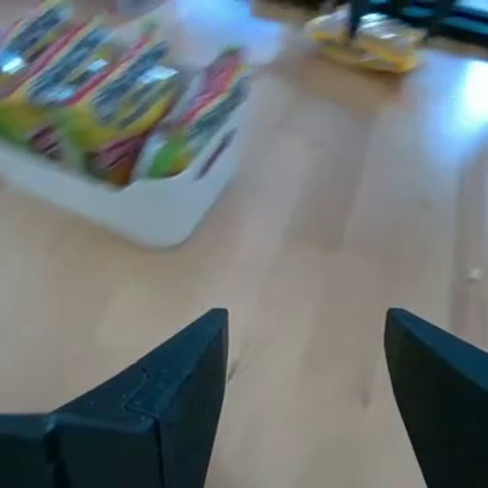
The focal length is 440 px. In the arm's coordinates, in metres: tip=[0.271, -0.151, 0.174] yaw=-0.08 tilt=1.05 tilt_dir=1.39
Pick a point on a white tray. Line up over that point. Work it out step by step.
White tray: pixel (153, 218)
Spot straight below the gripper: (231, 486)
Offset right in the picture ~ -0.067 m
Offset up in the picture ~ 0.162 m
Picture right, in the arm's axes = (cos(yaw), sin(yaw)) = (cos(-0.08), sin(-0.08)) = (0.997, -0.080)
Picture up, in the arm's axes = (-sin(yaw), cos(yaw)) = (0.080, 0.997)
Move = offset right * picture right + offset up * picture up = -0.067 * (0.997, -0.080) + 0.162 * (0.080, 0.997) = (-0.054, 0.167) m
New position = tip + move = (0.271, -0.151) + (-0.054, 0.167) = (0.217, 0.016) m
Distance to move = sqrt((-0.054)**2 + 0.167**2) = 0.176 m
Lined up before the move (within 0.02 m)? 0.176 >= 0.02, so no
